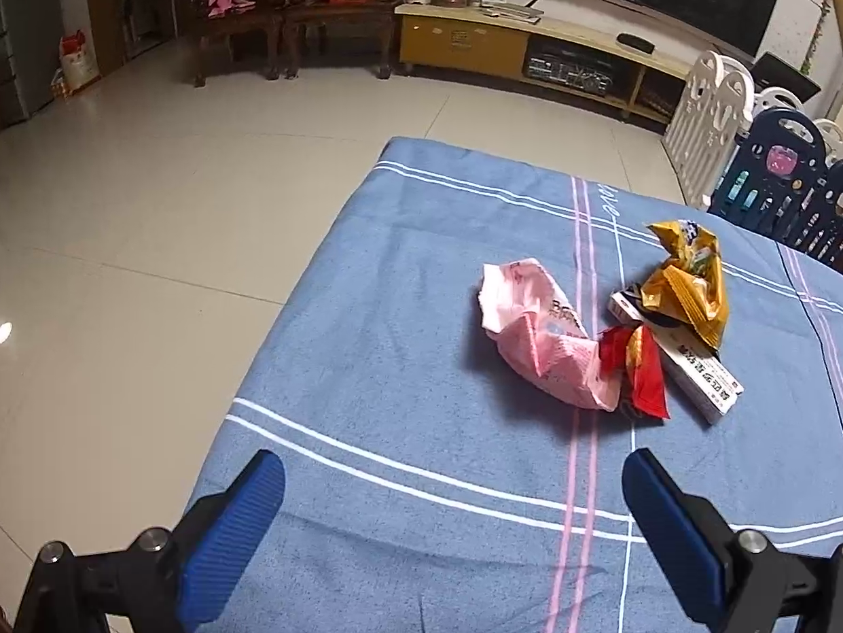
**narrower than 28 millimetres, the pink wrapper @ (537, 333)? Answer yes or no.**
no

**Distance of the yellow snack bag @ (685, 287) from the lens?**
approximately 275 millimetres

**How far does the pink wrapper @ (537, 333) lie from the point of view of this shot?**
approximately 251 millimetres

